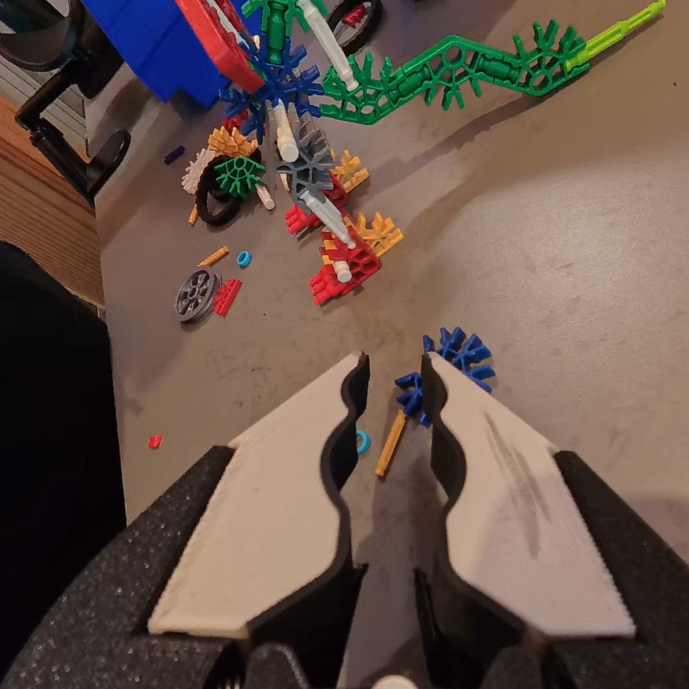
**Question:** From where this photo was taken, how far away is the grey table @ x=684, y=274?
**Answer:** about 13.3 centimeters

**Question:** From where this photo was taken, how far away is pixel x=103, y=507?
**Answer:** about 30.5 centimeters

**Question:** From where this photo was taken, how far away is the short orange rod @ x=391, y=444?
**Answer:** about 16.7 centimeters

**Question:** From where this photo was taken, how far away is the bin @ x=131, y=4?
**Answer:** about 36.6 centimeters

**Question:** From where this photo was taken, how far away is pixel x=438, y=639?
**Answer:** about 12.9 centimeters

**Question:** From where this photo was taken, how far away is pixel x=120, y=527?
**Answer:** about 30.8 centimeters

